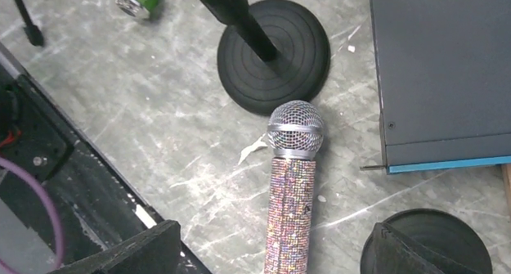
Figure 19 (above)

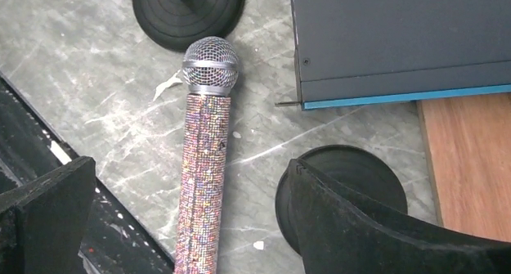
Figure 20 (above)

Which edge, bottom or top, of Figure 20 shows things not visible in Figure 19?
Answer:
Bottom.
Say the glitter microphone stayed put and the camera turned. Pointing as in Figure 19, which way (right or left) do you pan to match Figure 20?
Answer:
Right.
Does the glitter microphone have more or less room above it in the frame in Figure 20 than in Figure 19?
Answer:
Less.
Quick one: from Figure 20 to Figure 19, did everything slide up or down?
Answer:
Down.
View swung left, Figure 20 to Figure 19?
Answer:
Yes.
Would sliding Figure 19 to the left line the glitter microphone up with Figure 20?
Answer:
Yes.
